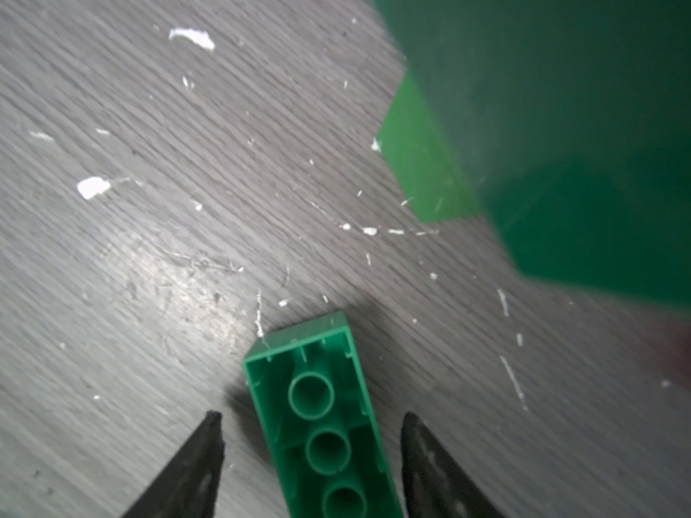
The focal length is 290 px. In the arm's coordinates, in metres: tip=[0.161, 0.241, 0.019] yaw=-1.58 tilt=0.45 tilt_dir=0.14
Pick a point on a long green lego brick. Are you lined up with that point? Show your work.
Long green lego brick: pixel (309, 393)
Where the gripper would land: (319, 425)
Offset right in the picture ≈ -0.003 m
Offset up in the picture ≈ 0.014 m
Picture right, in the arm's axes = (cos(yaw), sin(yaw)) = (cos(-1.58), sin(-1.58)) = (-0.009, -1.000)
Picture up, in the arm's axes = (-sin(yaw), cos(yaw)) = (1.000, -0.009)
Move = offset right × picture right + offset up × picture up = -0.003 × (-0.009, -1.000) + 0.014 × (1.000, -0.009) = (0.014, 0.003) m
Goal = tip + move = (0.161, 0.241) + (0.014, 0.003) = (0.175, 0.244) m
Distance to move = √(0.014² + 0.003²) = 0.014 m
Lined up (within 0.02 m)? 0.014 < 0.02, so yes
